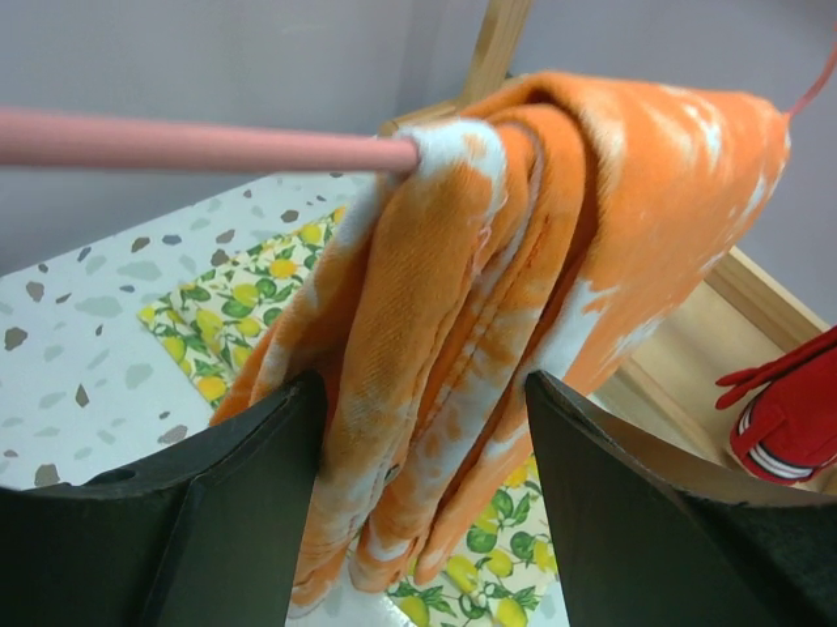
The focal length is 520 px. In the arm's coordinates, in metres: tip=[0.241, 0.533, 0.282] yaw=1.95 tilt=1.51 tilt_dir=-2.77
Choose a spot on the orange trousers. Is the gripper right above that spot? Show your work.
Orange trousers: at (523, 222)
Where the gripper would land: (424, 383)
Gap right in the picture ≈ 0.010 m
Gap up in the picture ≈ 0.009 m
Picture right, in the arm's axes = (cos(yaw), sin(yaw)) = (cos(1.95), sin(1.95)) = (-0.370, 0.929)
Picture up, in the arm's axes = (-sin(yaw), cos(yaw)) = (-0.929, -0.370)
Move = gap right × picture right + gap up × picture up = 0.010 × (-0.370, 0.929) + 0.009 × (-0.929, -0.370) = (-0.012, 0.006) m
Goal = tip + move = (0.241, 0.533) + (-0.012, 0.006) = (0.229, 0.539) m
Distance to move = √((-0.012)² + 0.006²) = 0.013 m
Lined up (within 0.02 m)? 0.013 < 0.02, so yes
